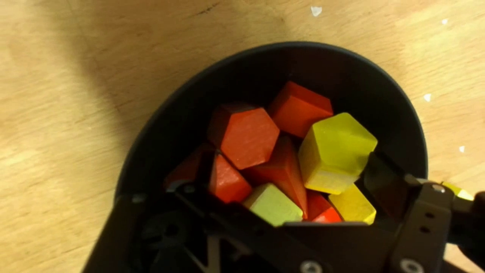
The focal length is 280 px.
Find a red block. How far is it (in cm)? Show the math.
Position in the image: (300, 107)
Edge pixels: (274, 100), (318, 120)
Apparent span = sqrt((318 - 274)**2 + (120 - 100)**2) = 48 px
Actual span ~ 3.0 cm
Depth = focal length * actual span / apparent span = 280 * 3.0 / 48 = 17.5 cm
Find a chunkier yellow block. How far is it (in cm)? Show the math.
Position in the image: (356, 209)
Edge pixels: (342, 216), (365, 197)
Apparent span = sqrt((365 - 342)**2 + (216 - 197)**2) = 30 px
Actual span ~ 2.0 cm
Depth = focal length * actual span / apparent span = 280 * 2.0 / 30 = 18.7 cm
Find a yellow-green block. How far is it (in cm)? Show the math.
Position in the image: (339, 143)
Edge pixels: (313, 189), (353, 118)
Apparent span = sqrt((353 - 313)**2 + (189 - 118)**2) = 81 px
Actual span ~ 5.0 cm
Depth = focal length * actual span / apparent span = 280 * 5.0 / 81 = 17.3 cm
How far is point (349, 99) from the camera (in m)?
0.17
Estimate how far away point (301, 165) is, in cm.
17.8
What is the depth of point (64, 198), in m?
0.18
